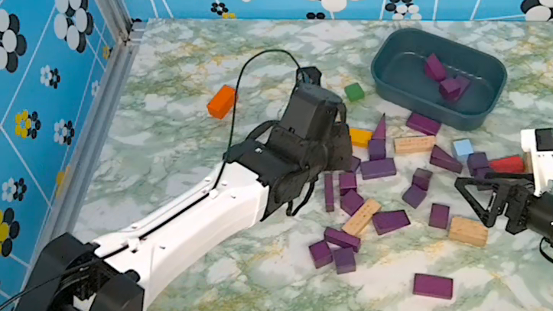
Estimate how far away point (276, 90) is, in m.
1.124
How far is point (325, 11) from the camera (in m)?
1.253
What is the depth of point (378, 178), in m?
1.002
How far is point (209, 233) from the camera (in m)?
0.532
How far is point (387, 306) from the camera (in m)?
0.858
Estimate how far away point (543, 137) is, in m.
0.759
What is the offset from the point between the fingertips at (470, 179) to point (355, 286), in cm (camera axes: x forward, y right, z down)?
3.9, -17.2, 17.3
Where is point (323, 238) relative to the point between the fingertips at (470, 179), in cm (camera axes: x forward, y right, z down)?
7.0, -22.3, 10.8
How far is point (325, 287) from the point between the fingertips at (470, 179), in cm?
28.3
